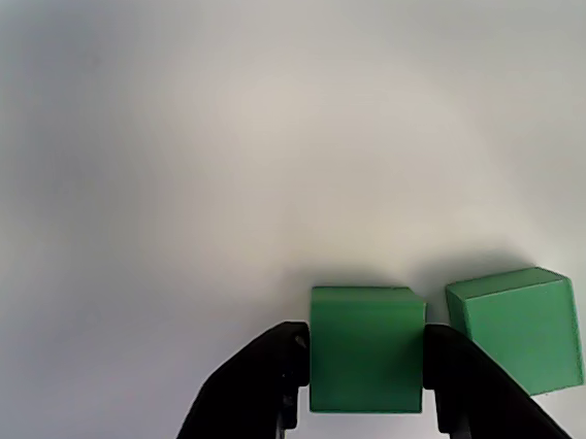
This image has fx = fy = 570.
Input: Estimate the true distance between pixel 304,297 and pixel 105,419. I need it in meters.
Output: 0.064 m
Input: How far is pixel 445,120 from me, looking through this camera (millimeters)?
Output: 133 mm
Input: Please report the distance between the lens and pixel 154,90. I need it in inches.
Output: 5.3 in
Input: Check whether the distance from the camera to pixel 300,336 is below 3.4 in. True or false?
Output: false
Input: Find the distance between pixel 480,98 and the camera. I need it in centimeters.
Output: 13.2 cm
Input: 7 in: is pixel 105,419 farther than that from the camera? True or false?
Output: false
